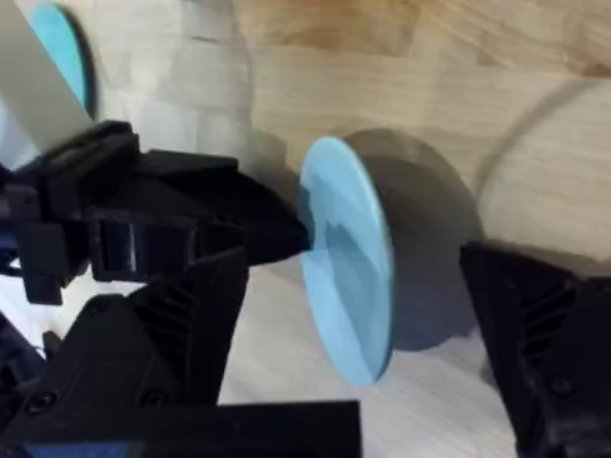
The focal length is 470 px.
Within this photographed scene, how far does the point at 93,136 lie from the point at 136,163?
0.078 feet

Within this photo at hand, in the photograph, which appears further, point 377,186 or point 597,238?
point 377,186

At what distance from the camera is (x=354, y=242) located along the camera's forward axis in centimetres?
19.2

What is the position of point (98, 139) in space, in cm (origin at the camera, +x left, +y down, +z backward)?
(10.4, -4.6, -24.8)

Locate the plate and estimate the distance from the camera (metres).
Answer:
(349, 260), 0.201 metres

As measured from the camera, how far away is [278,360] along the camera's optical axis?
0.314 metres

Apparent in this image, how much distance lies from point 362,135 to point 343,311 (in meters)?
0.085

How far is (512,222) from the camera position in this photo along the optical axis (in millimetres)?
181

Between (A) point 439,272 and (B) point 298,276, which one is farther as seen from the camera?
(B) point 298,276

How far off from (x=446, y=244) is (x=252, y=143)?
0.136 m

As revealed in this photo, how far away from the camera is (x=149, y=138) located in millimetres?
366

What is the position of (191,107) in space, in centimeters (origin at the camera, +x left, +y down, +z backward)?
(7.5, -8.1, -31.8)

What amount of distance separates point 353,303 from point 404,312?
0.041 meters

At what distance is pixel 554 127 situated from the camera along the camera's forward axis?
6.39 inches

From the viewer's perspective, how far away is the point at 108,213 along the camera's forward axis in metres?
0.211

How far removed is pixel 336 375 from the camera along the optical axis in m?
0.277

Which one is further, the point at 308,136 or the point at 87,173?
the point at 308,136

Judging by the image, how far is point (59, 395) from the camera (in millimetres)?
119
